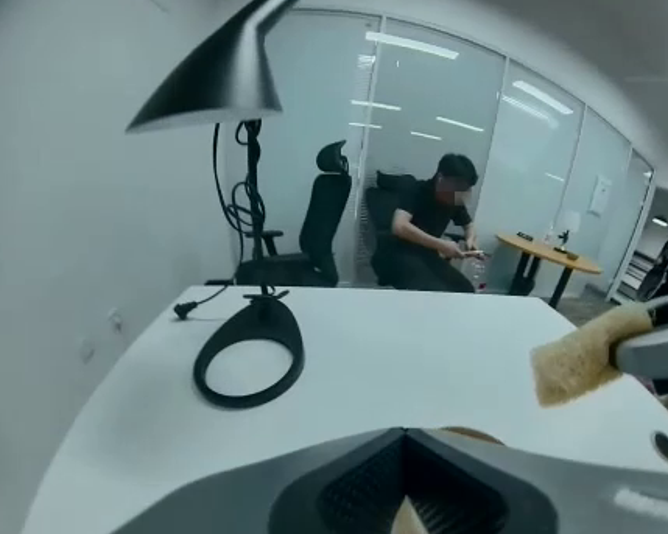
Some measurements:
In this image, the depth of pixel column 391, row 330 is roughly 0.37 m.
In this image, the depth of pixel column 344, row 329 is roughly 0.37 m.
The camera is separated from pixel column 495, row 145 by 1.68 m.
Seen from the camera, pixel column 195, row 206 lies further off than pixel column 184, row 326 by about 1.34 m.
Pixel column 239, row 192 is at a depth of 1.94 m.
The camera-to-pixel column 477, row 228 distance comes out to 1.92 m.
